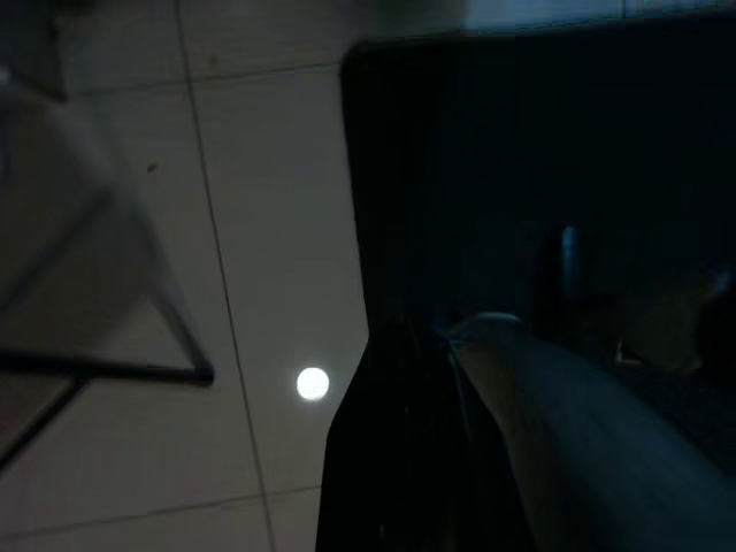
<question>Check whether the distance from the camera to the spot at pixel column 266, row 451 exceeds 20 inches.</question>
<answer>yes</answer>
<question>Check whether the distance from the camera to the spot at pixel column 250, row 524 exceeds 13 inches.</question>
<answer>yes</answer>
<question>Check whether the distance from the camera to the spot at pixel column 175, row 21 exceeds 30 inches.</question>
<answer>no</answer>
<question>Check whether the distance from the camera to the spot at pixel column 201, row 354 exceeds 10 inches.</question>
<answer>yes</answer>
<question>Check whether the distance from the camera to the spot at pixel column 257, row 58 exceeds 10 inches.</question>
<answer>yes</answer>
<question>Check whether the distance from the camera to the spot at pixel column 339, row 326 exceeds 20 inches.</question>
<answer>yes</answer>
